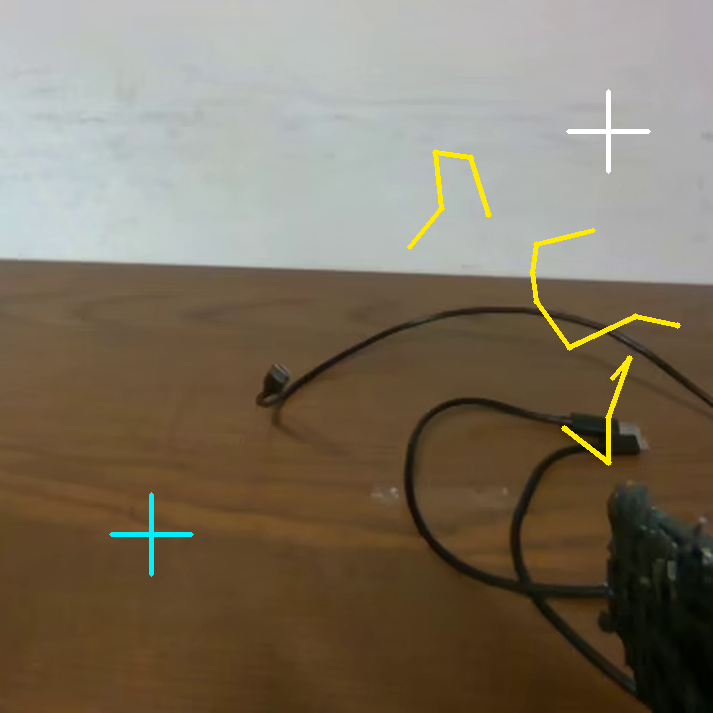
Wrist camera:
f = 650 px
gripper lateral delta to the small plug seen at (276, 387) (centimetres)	right: 0.5
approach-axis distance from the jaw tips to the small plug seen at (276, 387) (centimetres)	32.3
